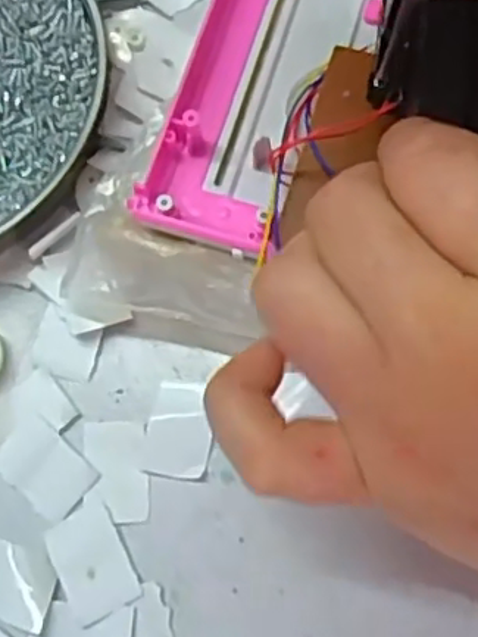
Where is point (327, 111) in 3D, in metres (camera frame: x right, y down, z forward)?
(0.026, -0.062, 0.244)

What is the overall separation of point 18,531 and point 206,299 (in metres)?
0.090

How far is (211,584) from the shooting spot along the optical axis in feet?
0.829

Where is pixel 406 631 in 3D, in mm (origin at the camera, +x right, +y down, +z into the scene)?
(46, 85, 244)

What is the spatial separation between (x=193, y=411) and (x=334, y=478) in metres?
0.085

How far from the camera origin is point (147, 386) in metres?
0.266

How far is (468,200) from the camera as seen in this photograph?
162mm

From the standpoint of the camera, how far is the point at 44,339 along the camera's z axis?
27.0cm

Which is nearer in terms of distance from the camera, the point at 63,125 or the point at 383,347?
the point at 383,347

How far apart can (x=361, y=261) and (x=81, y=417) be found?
124 millimetres

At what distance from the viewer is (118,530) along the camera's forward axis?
0.840 feet

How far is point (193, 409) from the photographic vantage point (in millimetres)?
263

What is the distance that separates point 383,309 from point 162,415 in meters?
0.111

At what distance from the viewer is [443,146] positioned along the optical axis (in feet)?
0.541

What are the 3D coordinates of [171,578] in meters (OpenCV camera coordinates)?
(-0.020, 0.074, 0.253)

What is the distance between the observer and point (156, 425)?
0.262 metres

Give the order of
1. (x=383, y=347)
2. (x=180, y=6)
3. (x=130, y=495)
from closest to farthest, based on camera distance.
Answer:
(x=383, y=347) → (x=130, y=495) → (x=180, y=6)

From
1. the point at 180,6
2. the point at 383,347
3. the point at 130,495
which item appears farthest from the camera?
the point at 180,6

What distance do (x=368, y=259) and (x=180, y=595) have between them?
5.04 inches

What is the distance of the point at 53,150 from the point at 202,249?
0.073 m

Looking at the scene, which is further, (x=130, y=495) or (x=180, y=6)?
(x=180, y=6)

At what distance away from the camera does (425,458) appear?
0.175m
